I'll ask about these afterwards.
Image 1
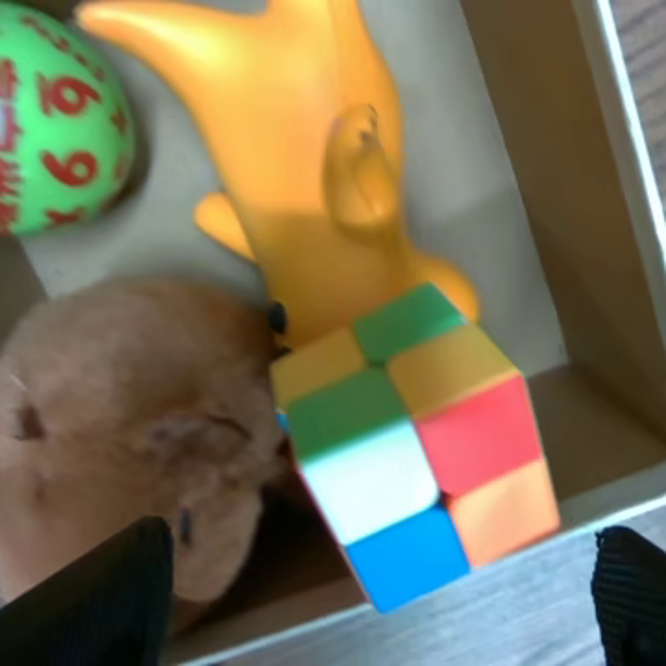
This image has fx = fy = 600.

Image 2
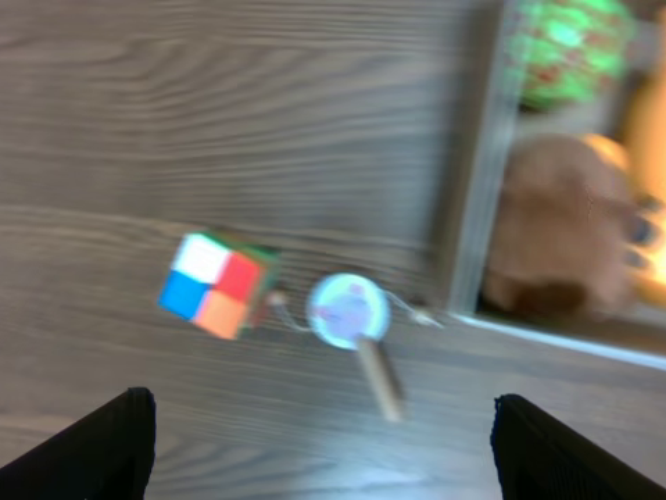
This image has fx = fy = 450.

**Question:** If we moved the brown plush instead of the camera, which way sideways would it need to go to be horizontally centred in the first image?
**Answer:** Right

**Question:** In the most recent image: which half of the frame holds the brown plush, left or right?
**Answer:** Right

